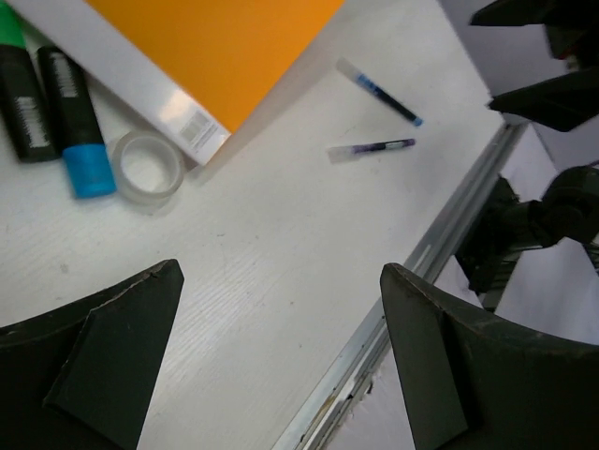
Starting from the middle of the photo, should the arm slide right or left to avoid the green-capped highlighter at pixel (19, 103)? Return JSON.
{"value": "right"}
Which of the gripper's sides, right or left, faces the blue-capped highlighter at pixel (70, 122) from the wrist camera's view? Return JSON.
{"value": "left"}
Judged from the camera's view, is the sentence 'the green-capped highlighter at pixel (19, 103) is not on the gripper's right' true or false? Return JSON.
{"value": "true"}
